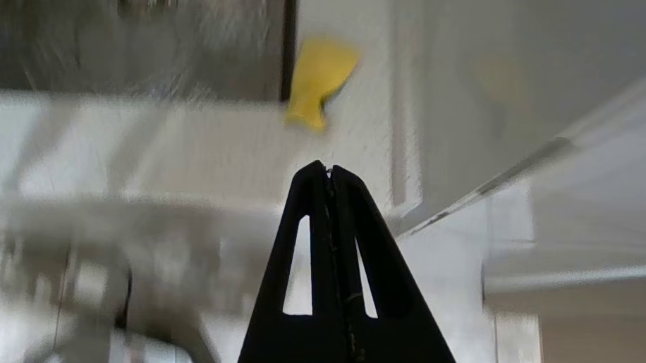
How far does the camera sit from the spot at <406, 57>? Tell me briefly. It's 45.3 centimetres away.
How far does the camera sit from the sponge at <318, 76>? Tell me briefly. It's 46.0 centimetres away.
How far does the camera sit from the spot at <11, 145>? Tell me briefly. It's 43.7 centimetres away.
